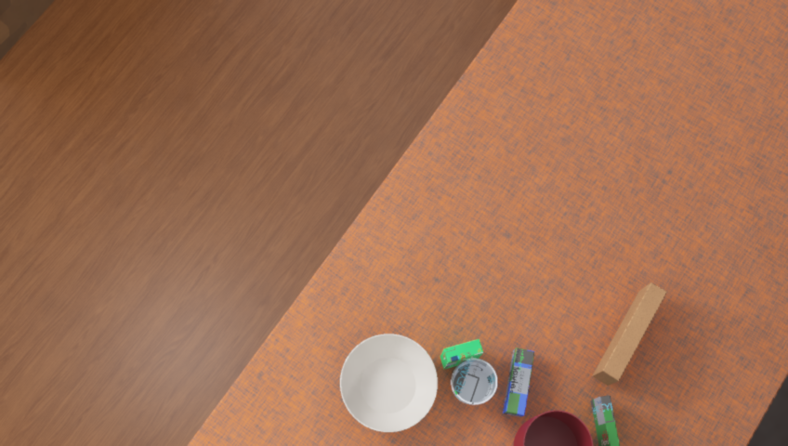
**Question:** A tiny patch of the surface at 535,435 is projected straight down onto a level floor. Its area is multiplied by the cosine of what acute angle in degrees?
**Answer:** 0°

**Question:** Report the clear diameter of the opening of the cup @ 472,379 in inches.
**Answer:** 1.8 inches

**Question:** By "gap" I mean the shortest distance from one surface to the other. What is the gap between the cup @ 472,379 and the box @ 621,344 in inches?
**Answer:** 4.4 inches

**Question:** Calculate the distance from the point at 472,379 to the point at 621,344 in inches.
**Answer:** 6.6 inches

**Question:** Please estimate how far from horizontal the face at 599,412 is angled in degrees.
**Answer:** 89°

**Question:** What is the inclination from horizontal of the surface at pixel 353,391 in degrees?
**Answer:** 47°

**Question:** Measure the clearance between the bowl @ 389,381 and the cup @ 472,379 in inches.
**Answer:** 0.6 inches

